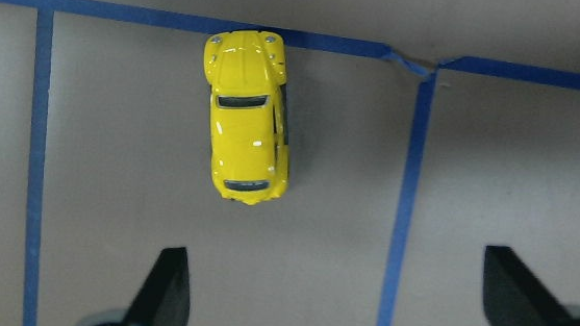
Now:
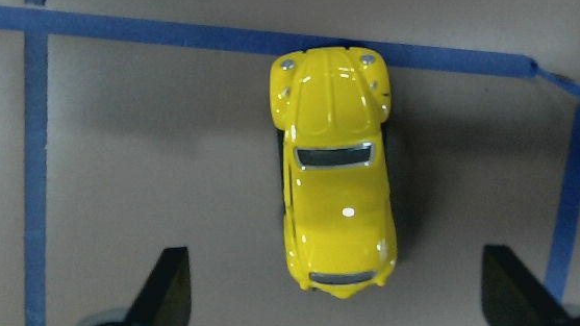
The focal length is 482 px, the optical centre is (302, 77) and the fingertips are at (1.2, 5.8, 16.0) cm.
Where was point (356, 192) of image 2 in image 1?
[255, 125]
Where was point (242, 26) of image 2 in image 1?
[190, 12]
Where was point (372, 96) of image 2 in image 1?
[270, 64]
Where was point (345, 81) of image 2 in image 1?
[253, 53]
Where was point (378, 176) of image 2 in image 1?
[271, 116]
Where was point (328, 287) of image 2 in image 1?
[238, 195]
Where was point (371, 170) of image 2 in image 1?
[266, 111]
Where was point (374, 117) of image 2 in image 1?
[271, 77]
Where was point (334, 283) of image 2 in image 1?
[241, 189]
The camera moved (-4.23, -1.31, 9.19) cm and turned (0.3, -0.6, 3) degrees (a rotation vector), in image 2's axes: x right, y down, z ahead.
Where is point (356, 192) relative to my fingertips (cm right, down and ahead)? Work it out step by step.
Match in image 1: (255, 125)
Lens distortion: small
Corrected for the turn = (255, 125) rotated by (-0.3, 0.6, -3) degrees = (263, 130)
Parallax in x = 263 - 356 = -93 px
Pixels from centre = 263 - 302 = -39 px
Depth = (focal length * move right - pixels from centre * move ahead) / parallax = (482 * (-4.23) - (-39) * 9.19) / (-93) = (-2038.86 - (-358.41)) / (-93) = -1680.45 / (-93) = 18.1 cm
Right of the camera = (x - centre x) * depth / focal length = (356 - 302) * 18.1 / 482 = 2.0 cm
Down from the camera = (y - centre y) * depth / focal length = (192 - 77) * 18.1 / 482 = 4.3 cm
Offset = (right, down, depth) - fingertips = (2.0, 4.3, 18.1) - (1.2, 5.8, 16.0) = (0.8, -1.5, 2.1) cm
Between the fingers? no
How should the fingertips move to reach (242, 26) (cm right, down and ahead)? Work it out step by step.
Match in image 1: (190, 12)
Lens distortion: small
Corrected for the turn = (190, 12) rotated by (-0.3, 0.6, -3) degrees = (192, 21)
Parallax in x = 192 - 242 = -50 px
Pixels from centre = 192 - 302 = -110 px
Depth = (focal length * move right - pixels from centre * move ahead) / parallax = (482 * (-4.23) - (-110) * 9.19) / (-50) = (-2038.86 - (-1010.9)) / (-50) = -1027.96 / (-50) = 20.6 cm
Right of the camera = (x - centre x) * depth / focal length = (242 - 302) * 20.6 / 482 = -2.6 cm
Down from the camera = (y - centre y) * depth / focal length = (26 - 77) * 20.6 / 482 = -2.2 cm
Offset = (right, down, depth) - fingertips = (-2.6, -2.2, 20.6) - (1.2, 5.8, 16.0) = (-3.8, -8.0, 4.6) cm
Between the fingers? no
